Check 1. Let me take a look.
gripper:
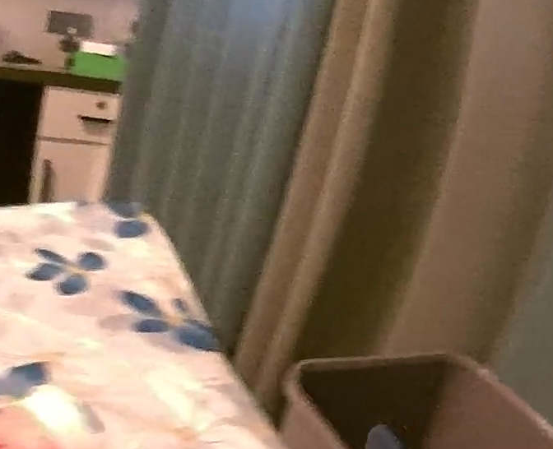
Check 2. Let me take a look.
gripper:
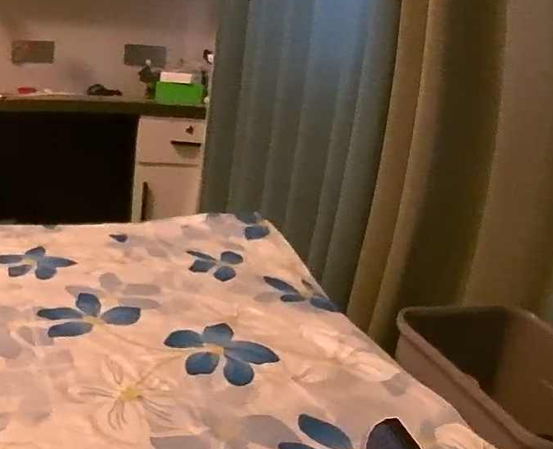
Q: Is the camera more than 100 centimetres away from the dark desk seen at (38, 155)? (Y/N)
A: Y.
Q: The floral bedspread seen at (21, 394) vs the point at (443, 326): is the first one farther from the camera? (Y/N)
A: N.
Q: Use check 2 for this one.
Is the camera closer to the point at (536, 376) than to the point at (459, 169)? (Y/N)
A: Y.
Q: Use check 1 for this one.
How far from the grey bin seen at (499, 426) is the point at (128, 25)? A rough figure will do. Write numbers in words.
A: One hundred ninety centimetres.
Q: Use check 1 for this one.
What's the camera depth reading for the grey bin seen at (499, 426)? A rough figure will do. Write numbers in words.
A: Forty-one centimetres.
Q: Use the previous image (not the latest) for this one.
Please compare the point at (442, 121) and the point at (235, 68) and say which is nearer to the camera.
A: The point at (442, 121).
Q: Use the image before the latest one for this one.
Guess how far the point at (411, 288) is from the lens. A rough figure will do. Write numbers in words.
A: Fifty-one centimetres.
